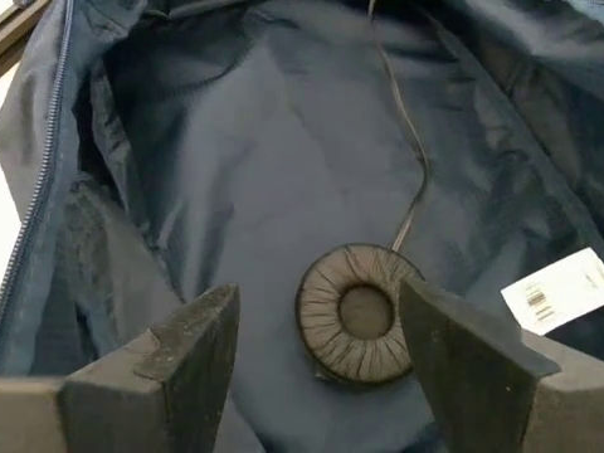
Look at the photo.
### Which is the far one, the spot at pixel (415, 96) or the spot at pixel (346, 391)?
Of the spot at pixel (415, 96) and the spot at pixel (346, 391), the one farther from the camera is the spot at pixel (415, 96).

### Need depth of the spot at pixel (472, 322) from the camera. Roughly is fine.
The spot at pixel (472, 322) sits 8cm from the camera.

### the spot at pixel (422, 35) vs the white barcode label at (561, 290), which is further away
Seen from the camera, of the spot at pixel (422, 35) and the white barcode label at (561, 290) the further one is the spot at pixel (422, 35).

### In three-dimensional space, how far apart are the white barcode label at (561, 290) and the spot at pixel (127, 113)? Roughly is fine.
The real-world distance between the white barcode label at (561, 290) and the spot at pixel (127, 113) is approximately 29cm.

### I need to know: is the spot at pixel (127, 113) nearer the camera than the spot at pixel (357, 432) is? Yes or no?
No.

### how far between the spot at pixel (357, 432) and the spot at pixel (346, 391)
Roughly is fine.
The Euclidean distance from the spot at pixel (357, 432) to the spot at pixel (346, 391) measures 2cm.

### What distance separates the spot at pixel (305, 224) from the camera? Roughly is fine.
The z-distance from the camera to the spot at pixel (305, 224) is 25cm.

